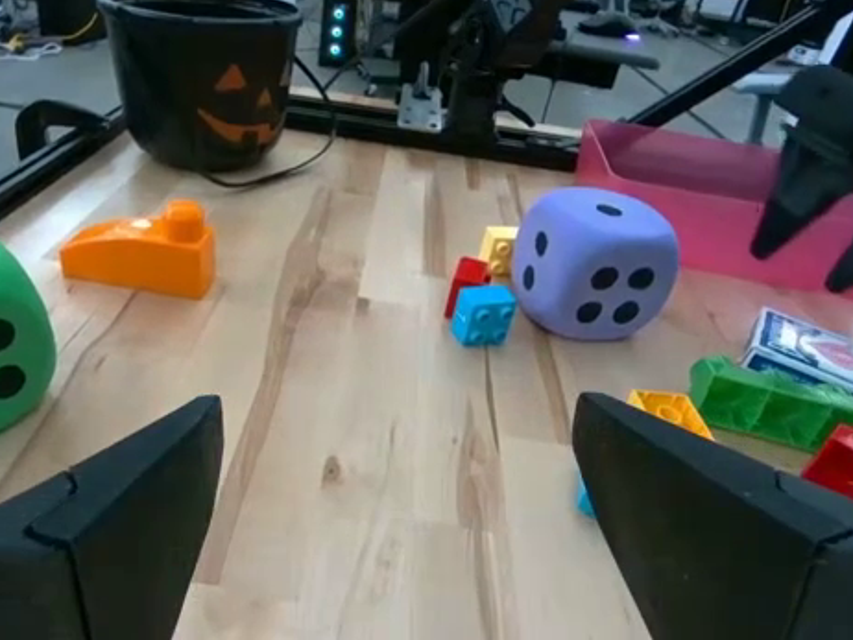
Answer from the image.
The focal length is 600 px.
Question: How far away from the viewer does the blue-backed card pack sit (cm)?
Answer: 38.0 cm.

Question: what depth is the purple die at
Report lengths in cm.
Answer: 35.9 cm.

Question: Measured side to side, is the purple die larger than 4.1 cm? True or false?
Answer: True.

